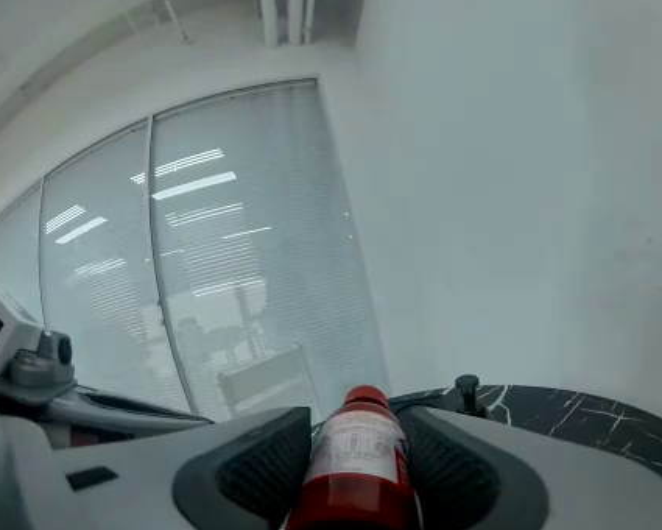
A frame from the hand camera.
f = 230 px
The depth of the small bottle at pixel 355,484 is 2.4 inches.
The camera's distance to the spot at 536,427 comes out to 10.0 inches.
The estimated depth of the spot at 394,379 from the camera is 46.6 inches.
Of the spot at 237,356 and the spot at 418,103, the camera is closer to the spot at 418,103.
